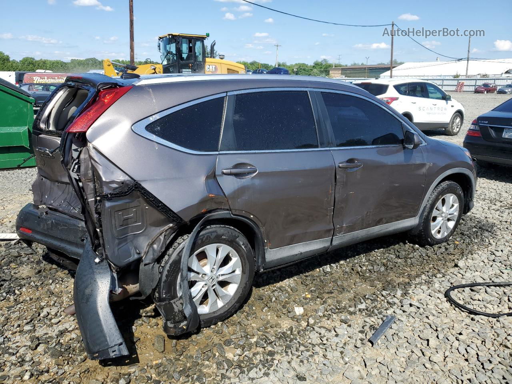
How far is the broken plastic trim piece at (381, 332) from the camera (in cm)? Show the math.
Endpoints: (393, 315), (370, 343)
Real span: about 27.8 cm
Span in the image = sqrt((393 - 370)^2 + (343 - 315)^2) = 36 px
Focal length: about 420 px
Distance = focal length * real span / span in the image = 420 * 27.8 / 36 = 324.3 cm
